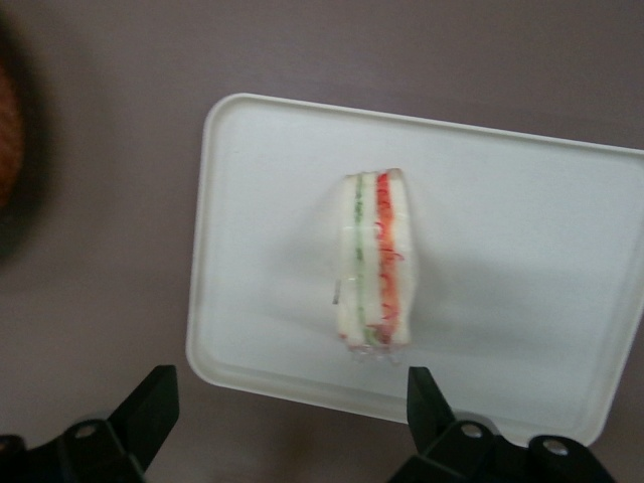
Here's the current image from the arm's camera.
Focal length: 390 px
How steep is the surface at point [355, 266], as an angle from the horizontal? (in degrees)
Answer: 35°
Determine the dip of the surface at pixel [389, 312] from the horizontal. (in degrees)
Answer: 26°
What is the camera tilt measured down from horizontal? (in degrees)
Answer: 78°
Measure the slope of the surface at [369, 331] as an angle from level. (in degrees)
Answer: 15°
